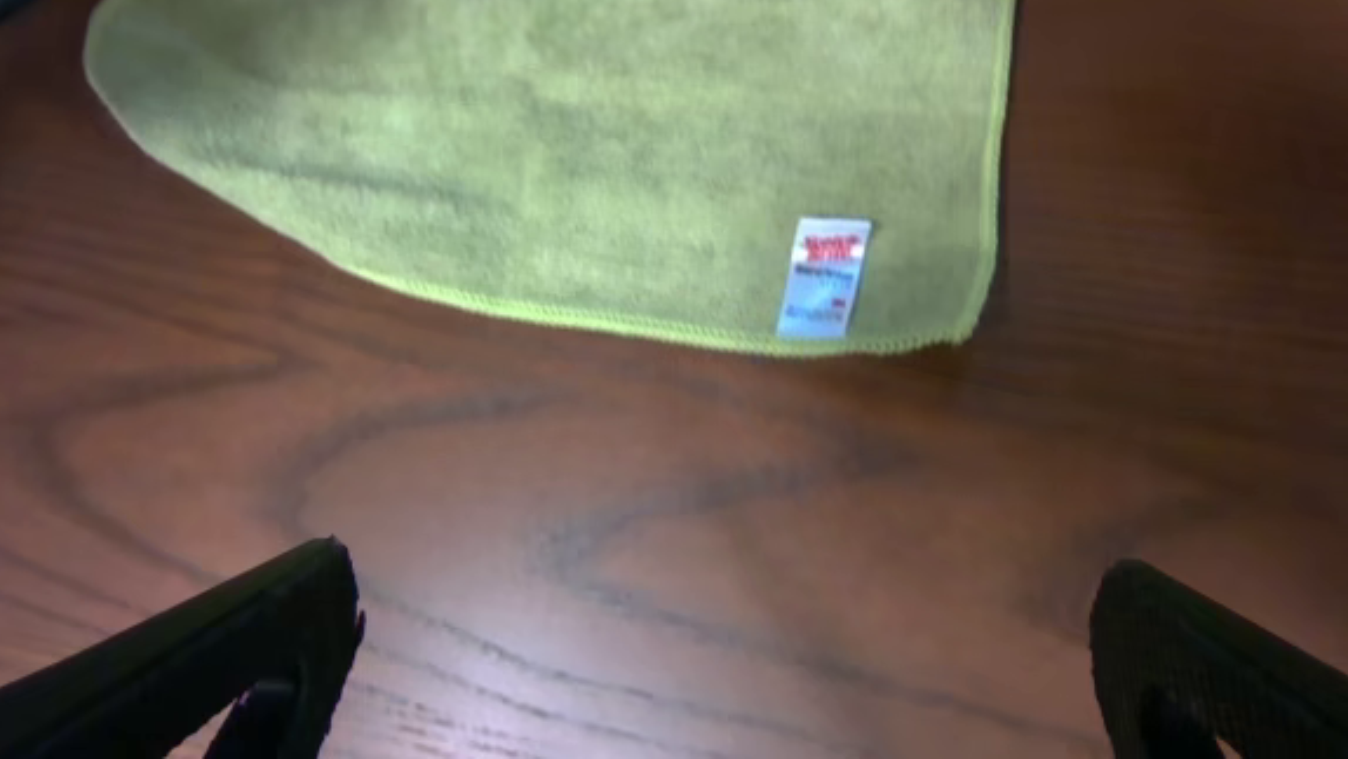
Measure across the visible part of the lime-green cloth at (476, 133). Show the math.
Real span ≈ 28.1 cm
Edge pixels: (132, 133), (999, 133)
Span in the image = 999 − 132 = 867 px
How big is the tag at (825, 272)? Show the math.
Real span ≈ 3.6 cm
Edge pixels: (813, 336), (835, 220)
Span in the image = √((835 − 813)² + (336 − 220)²) = 118 px
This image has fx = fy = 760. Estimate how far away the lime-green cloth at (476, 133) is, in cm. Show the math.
Depth = focal length × real span / span in the image = 760 × 28.1 / 867 = 24.6 cm
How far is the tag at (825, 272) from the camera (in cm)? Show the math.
Depth = focal length × real span / span in the image = 760 × 3.6 / 118 = 23.2 cm
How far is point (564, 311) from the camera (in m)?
0.233
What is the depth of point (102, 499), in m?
0.249
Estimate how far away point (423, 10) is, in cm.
26.2
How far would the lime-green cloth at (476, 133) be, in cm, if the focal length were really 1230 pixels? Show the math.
Depth = focal length × real span / span in the image = 1230 × 28.1 / 867 = 39.9 cm
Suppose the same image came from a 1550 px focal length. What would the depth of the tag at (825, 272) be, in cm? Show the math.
Depth = focal length × real span / span in the image = 1550 × 3.6 / 118 = 47.3 cm
